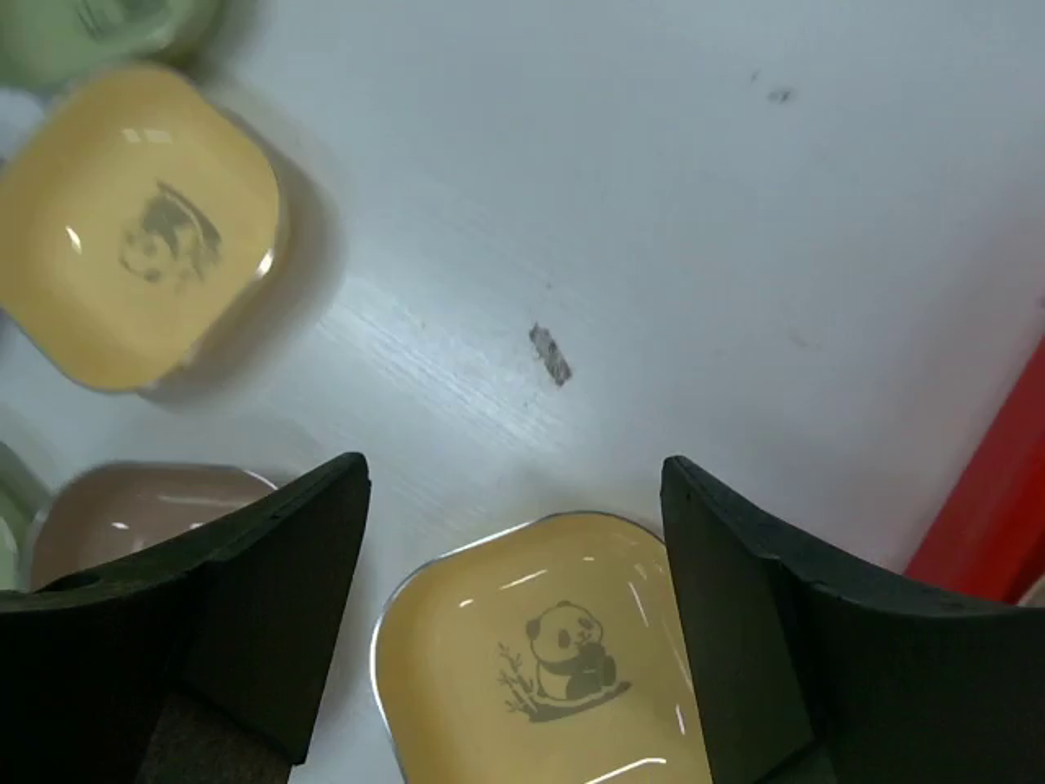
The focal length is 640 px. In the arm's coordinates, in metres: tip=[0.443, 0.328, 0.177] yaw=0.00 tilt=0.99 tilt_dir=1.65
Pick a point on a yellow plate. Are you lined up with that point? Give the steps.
Yellow plate: pixel (139, 204)
Going straight down, the gripper lands at: (566, 467)
Error right in the image: about -0.228 m
Error up in the image: about 0.138 m
Image right, in the arm's axes = (cos(yaw), sin(yaw)) = (cos(0.00), sin(0.00)) = (1.000, 0.000)
Image up, in the arm's axes = (-sin(yaw), cos(yaw)) = (0.000, 1.000)
Move = error right * image right + error up * image up = -0.228 * (1.000, 0.000) + 0.138 * (0.000, 1.000) = (-0.228, 0.138) m
Goal = tip + move = (0.443, 0.328) + (-0.228, 0.138) = (0.215, 0.466) m
Distance to move = sqrt((-0.228)^2 + 0.138^2) = 0.267 m
Lined up (within 0.02 m)? 0.267 >= 0.02, so no
